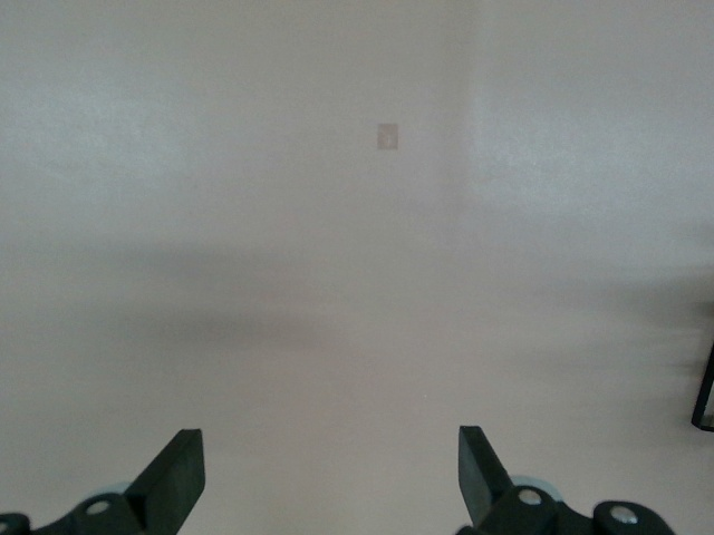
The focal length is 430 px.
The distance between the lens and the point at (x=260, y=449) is 568mm.
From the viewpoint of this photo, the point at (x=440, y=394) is 553mm away.
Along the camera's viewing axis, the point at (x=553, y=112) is 495mm out.
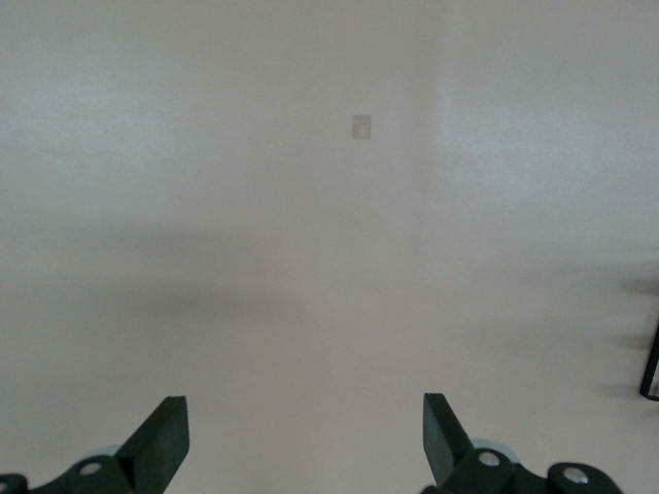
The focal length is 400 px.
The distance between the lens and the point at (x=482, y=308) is 539mm.
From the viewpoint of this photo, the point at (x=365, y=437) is 572mm away.
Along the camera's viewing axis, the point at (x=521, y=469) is 106mm out.
